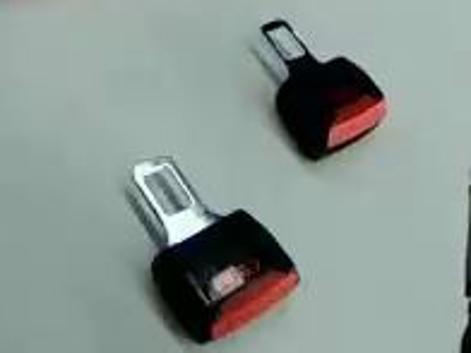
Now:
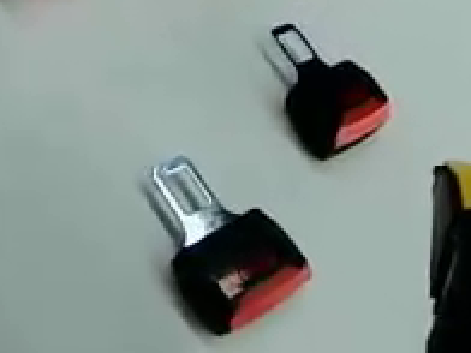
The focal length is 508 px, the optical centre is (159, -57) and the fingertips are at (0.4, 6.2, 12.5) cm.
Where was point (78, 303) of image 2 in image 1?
[55, 308]
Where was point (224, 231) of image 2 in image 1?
[207, 233]
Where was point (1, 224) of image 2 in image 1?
out of view
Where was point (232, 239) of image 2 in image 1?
[215, 241]
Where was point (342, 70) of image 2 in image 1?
[335, 67]
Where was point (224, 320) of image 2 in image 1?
[206, 327]
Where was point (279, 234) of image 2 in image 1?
[265, 237]
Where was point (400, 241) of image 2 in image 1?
[396, 245]
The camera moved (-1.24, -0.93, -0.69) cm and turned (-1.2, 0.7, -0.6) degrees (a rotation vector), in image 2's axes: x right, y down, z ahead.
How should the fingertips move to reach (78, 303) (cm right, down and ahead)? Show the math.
Match in image 1: (55, 308)
Lens distortion: too large to triangulate
Depth by eye ≈ 17.6 cm
Right of the camera ≈ -3.5 cm
Down from the camera ≈ 15.5 cm
Offset = (right, down, depth) − fingertips = (-3.5, 15.5, 17.6) − (0.4, 6.2, 12.5) = (-3.9, 9.3, 5.1) cm
Between the fingers? no
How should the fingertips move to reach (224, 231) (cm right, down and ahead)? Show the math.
Match in image 1: (207, 233)
Lens distortion: too large to triangulate
Depth by eye ≈ 19.7 cm
Right of the camera ≈ 2.9 cm
Down from the camera ≈ 12.7 cm
Offset = (right, down, depth) − fingertips = (2.9, 12.7, 19.7) − (0.4, 6.2, 12.5) = (2.5, 6.5, 7.2) cm
Between the fingers? no
